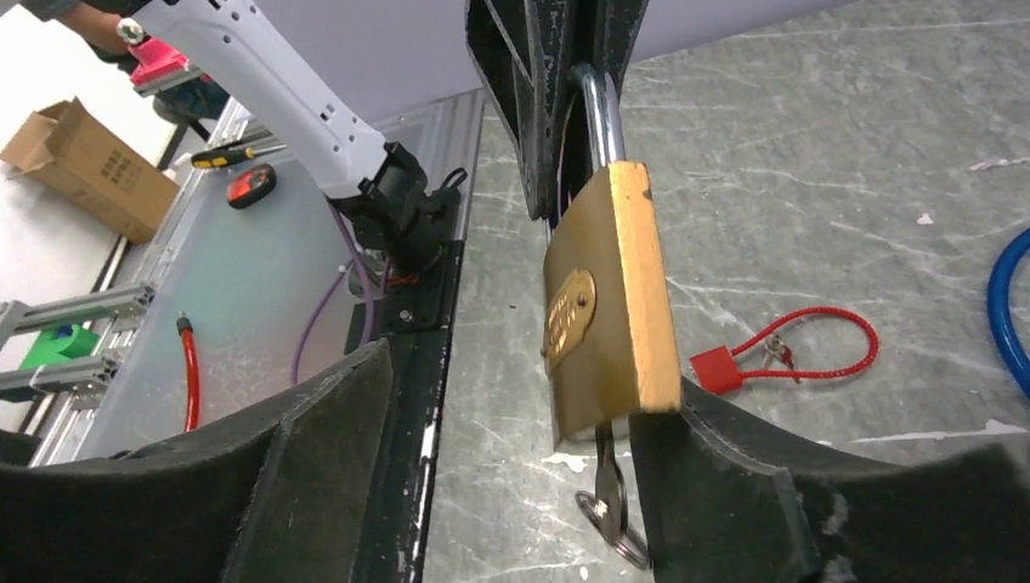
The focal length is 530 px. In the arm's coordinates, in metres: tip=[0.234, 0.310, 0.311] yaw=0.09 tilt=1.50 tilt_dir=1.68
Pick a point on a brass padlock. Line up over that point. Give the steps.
Brass padlock: at (610, 337)
Going straight down, the gripper lands at: (653, 543)
Offset right in the image ≈ 0.035 m, after correcting for the viewing angle (in raw pixels, the point is left of the landing spot)
Offset up in the image ≈ -0.020 m, after correcting for the viewing angle (in raw pixels, the point is above the landing spot)
Image right, in the arm's axes = (cos(yaw), sin(yaw)) = (cos(0.09), sin(0.09)) = (0.996, 0.090)
Image up, in the arm's axes = (-sin(yaw), cos(yaw)) = (-0.090, 0.996)
Move = offset right × image right + offset up × image up = 0.035 × (0.996, 0.090) + (-0.020) × (-0.090, 0.996) = (0.037, -0.017) m
Target = tip + move = (0.234, 0.310) + (0.037, -0.017) = (0.271, 0.293) m
Length of the move = √(0.037² + (-0.017)²) = 0.041 m
Lined up before the move (within 0.02 m)? 0.041 ≥ 0.02, so no
